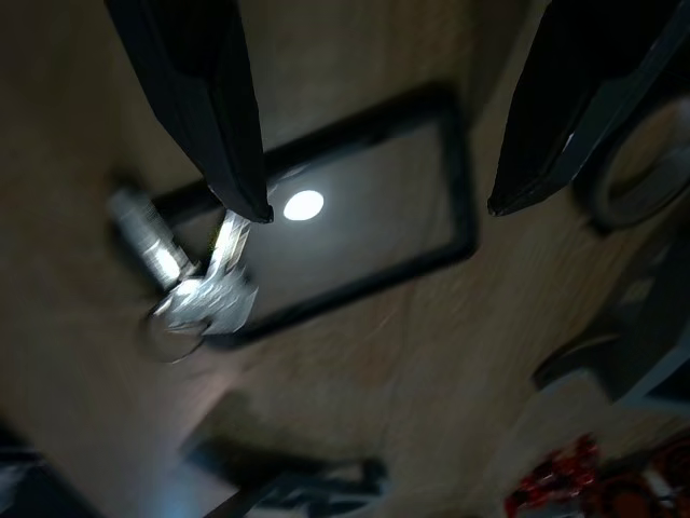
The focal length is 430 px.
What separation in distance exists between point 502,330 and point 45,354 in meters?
0.19

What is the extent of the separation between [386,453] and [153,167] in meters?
0.23

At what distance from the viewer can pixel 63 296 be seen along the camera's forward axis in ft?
0.44

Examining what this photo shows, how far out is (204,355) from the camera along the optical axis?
6.70 inches

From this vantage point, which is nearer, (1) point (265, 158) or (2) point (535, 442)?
(1) point (265, 158)

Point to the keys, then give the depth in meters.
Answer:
(199, 292), 0.141 meters

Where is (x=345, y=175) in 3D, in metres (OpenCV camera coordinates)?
(0.000, -0.027, 0.128)

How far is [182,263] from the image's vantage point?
13.4 centimetres

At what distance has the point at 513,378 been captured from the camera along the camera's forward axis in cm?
24.3

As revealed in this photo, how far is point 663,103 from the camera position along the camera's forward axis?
0.13 m

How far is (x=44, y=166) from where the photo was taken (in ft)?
0.35

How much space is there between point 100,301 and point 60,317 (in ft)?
0.05

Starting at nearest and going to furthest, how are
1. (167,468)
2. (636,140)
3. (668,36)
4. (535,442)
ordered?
(668,36) → (636,140) → (167,468) → (535,442)

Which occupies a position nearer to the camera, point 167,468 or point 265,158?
point 265,158

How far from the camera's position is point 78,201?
115 millimetres

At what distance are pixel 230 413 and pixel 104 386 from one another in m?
0.06

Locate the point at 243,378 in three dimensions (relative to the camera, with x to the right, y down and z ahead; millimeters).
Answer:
(-46, 50, 186)

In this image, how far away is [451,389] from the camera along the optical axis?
0.23m
